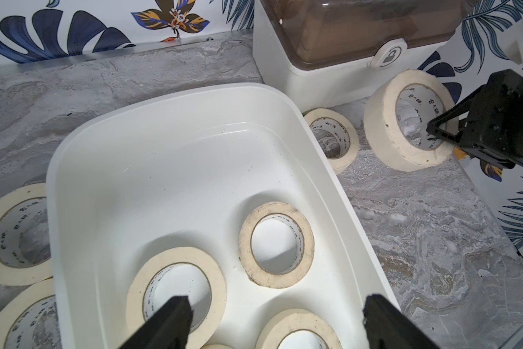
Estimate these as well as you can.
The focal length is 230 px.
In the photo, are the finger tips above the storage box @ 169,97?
No.
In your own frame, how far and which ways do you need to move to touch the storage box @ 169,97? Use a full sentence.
Relative to the jaws and in their own frame, the storage box @ 169,97 is 0.148 meters left, 0.045 meters up and 0.263 meters forward.
